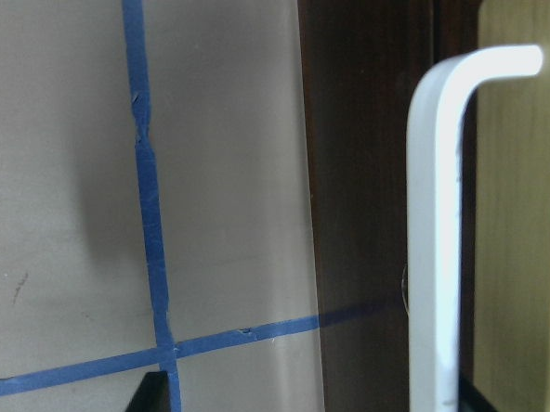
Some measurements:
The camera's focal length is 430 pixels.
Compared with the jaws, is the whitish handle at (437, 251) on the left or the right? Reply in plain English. Pretty sure it's right.
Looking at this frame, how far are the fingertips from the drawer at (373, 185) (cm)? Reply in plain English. The fingertips are 9.4 centimeters from the drawer at (373, 185).
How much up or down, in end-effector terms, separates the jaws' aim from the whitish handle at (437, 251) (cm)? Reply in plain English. Looks like 5.3 centimeters up.
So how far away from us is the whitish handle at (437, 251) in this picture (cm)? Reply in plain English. About 12.5 centimeters from the camera.
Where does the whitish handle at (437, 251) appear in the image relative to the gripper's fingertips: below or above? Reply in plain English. The whitish handle at (437, 251) appears above the gripper's fingertips in the image.
